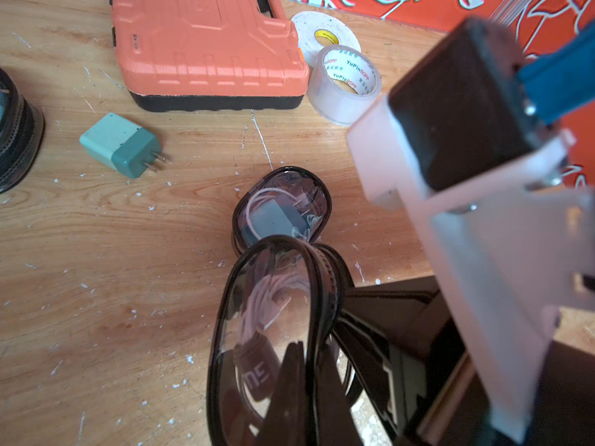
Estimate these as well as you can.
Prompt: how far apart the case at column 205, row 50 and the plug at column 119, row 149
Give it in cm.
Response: 12.3 cm

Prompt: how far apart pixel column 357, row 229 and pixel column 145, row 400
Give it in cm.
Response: 23.5 cm

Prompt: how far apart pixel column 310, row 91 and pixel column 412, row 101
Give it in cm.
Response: 30.7 cm

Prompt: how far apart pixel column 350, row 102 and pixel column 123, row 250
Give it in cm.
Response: 28.5 cm

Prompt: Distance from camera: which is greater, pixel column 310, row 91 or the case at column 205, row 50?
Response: pixel column 310, row 91

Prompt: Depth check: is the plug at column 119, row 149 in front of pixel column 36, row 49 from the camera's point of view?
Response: yep

